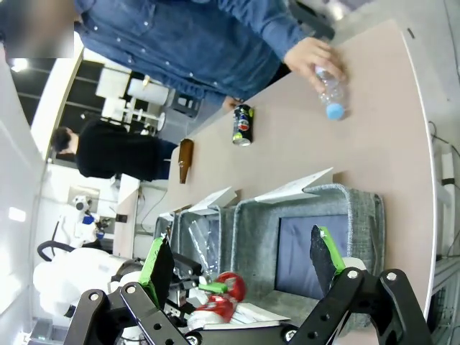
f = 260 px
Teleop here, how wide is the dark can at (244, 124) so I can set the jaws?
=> 5.6 centimetres
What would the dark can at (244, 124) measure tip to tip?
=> 11.8 centimetres
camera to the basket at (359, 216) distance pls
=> 31.6 centimetres
